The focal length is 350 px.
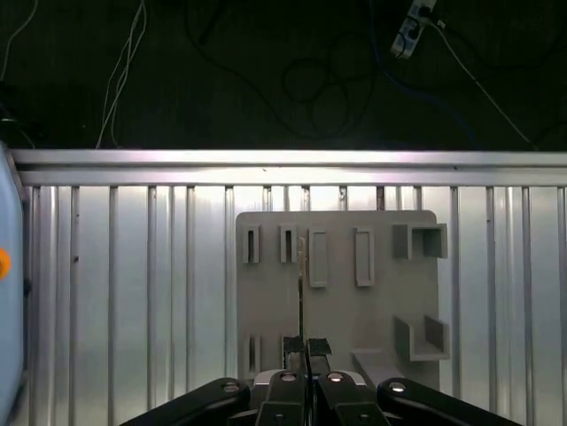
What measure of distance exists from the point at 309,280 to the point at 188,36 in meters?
1.154

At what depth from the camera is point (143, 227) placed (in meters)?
0.362

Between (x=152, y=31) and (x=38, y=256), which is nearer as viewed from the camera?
(x=38, y=256)

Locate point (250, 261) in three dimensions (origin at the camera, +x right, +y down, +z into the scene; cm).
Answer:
(-3.2, 4.3, 35.6)

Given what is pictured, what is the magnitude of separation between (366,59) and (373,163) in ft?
3.279

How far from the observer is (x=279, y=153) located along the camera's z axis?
1.208ft

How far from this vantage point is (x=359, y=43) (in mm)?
1219

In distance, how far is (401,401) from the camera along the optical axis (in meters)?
0.101

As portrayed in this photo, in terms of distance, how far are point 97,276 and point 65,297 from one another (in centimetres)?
4.0

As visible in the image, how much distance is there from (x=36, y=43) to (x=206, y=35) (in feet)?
1.934

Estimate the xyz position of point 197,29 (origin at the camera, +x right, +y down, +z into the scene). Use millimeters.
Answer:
(-294, -652, 1207)

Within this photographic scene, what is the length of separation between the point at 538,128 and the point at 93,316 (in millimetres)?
1469

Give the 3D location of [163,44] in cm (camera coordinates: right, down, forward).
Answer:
(-41.0, -59.9, 120.4)

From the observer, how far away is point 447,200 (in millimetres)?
373

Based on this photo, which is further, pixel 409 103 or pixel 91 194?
pixel 409 103

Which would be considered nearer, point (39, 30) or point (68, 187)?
point (68, 187)

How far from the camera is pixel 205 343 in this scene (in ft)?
1.181

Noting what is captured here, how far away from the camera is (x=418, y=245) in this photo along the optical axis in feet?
1.194

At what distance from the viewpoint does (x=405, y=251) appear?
33.0 centimetres

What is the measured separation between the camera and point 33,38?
1.203 meters

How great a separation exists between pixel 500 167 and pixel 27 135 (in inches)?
54.21
